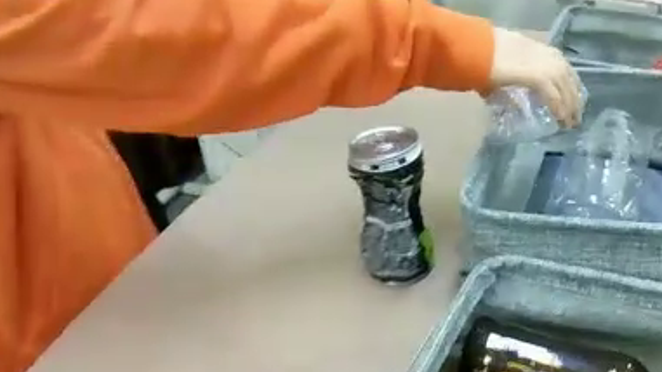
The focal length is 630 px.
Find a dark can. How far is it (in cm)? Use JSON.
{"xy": [386, 155], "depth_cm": 45.3}
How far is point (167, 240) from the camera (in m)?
0.612
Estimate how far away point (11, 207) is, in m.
0.499
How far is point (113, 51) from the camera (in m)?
0.369
